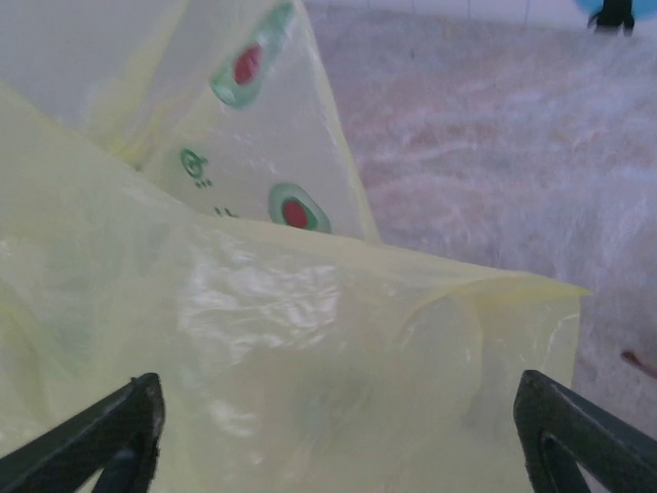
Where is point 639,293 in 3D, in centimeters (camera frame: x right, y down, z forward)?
(17.3, 2.6, 22.4)

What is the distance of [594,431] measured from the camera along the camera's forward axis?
2.60 inches

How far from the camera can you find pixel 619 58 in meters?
0.355

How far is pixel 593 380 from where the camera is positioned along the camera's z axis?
0.203 metres

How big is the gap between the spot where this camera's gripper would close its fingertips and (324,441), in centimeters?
12.3

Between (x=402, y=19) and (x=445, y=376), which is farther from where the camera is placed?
(x=402, y=19)

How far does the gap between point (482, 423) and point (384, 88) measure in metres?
0.330

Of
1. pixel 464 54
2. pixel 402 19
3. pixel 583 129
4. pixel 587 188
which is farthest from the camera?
pixel 402 19

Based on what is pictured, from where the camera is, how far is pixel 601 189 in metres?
0.273

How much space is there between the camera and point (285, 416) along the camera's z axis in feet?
0.666

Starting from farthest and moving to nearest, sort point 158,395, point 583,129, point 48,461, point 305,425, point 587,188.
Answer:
point 583,129 → point 587,188 → point 305,425 → point 158,395 → point 48,461

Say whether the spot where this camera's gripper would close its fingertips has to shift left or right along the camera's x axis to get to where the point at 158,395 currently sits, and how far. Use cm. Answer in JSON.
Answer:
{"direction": "left", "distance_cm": 4.3}

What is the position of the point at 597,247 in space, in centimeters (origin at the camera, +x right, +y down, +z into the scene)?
(16.6, 0.0, 24.8)

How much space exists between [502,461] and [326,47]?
1.566ft

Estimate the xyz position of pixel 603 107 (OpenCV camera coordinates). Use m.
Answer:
(0.219, -0.113, 0.321)

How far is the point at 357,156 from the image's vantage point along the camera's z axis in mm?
355

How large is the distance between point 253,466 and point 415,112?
1.041 ft

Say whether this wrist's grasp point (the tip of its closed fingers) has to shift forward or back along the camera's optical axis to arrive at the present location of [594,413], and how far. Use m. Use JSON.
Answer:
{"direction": "back", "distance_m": 0.025}

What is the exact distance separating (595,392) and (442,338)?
0.079 meters

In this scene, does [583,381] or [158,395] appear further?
[583,381]

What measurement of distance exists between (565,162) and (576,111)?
0.211 ft

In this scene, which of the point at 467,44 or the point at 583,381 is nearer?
the point at 583,381

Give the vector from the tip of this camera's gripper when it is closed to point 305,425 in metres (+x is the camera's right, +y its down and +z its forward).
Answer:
(-0.016, 0.056, 0.107)

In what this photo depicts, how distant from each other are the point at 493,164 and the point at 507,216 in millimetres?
54

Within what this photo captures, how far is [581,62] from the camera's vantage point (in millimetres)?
365

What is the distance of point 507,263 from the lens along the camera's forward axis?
0.256 metres

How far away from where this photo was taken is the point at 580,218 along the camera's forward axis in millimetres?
263
